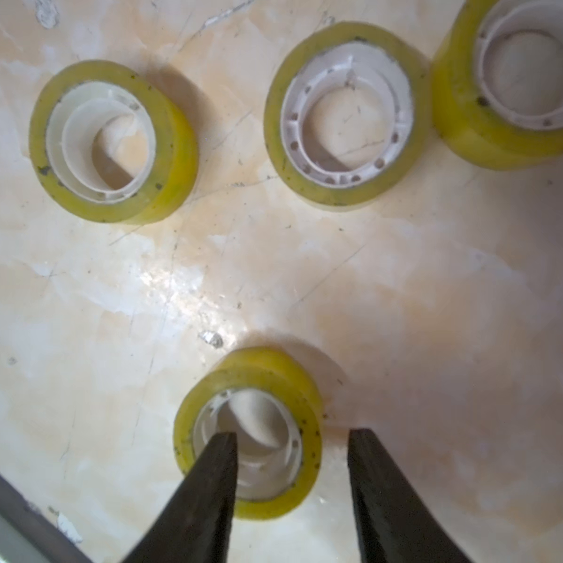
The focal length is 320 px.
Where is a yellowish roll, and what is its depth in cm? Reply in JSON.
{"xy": [99, 87], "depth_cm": 9.7}
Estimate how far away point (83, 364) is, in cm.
12.5
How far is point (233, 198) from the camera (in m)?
0.112
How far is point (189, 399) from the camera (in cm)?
10.1
